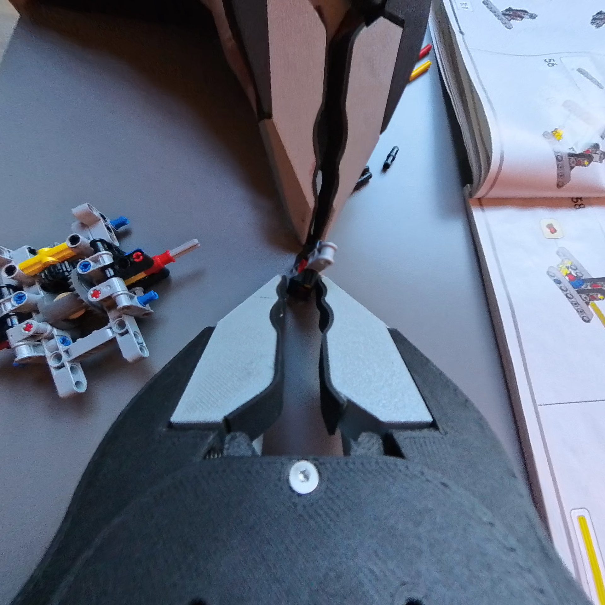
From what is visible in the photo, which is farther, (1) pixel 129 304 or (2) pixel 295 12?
(1) pixel 129 304

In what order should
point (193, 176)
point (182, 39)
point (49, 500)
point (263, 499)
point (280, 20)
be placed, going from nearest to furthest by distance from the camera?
point (263, 499), point (280, 20), point (49, 500), point (193, 176), point (182, 39)

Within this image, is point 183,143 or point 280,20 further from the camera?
point 183,143

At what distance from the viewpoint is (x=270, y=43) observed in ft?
0.323

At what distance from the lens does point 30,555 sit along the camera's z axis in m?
0.117

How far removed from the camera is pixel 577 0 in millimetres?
209

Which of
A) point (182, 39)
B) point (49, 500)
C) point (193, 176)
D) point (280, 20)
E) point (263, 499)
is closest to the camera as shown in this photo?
point (263, 499)

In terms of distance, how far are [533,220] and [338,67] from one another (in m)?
0.154

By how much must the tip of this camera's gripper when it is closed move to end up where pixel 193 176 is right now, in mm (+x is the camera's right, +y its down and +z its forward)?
(-72, -69, 15)

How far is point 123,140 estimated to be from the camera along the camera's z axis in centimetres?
17.2

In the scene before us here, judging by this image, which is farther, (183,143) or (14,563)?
(183,143)

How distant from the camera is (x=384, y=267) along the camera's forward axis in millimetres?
159

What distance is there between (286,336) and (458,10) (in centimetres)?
28.3

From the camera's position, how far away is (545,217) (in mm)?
167

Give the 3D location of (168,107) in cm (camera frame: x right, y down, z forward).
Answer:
(-9.5, -13.8, 18.0)

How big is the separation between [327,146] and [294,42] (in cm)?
4.4

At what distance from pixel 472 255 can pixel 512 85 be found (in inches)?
4.72

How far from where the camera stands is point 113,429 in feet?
0.205

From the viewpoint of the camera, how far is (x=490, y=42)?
0.614 feet

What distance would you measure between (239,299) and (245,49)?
110 mm

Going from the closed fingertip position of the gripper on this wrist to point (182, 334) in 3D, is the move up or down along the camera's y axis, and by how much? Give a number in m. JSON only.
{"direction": "down", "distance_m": 0.032}

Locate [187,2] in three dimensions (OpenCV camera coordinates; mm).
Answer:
(-89, -233, 197)

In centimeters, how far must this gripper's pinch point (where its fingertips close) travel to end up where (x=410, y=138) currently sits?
13.3

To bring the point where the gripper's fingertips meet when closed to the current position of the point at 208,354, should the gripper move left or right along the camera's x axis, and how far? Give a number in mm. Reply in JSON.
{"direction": "left", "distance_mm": 30}

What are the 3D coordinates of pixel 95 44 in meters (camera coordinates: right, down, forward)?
(-0.155, -0.193, 0.190)

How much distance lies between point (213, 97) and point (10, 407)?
0.743 ft

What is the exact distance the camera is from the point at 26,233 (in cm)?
15.4
